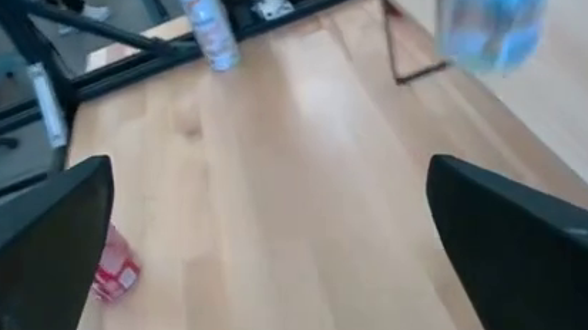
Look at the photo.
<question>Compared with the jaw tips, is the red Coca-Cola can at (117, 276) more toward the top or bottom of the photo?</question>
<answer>Bottom</answer>
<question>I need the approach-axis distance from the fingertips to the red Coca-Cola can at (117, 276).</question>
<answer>11.9 inches</answer>
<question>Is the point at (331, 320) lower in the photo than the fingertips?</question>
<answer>Yes</answer>
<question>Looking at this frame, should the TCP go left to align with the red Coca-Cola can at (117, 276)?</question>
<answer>Yes</answer>
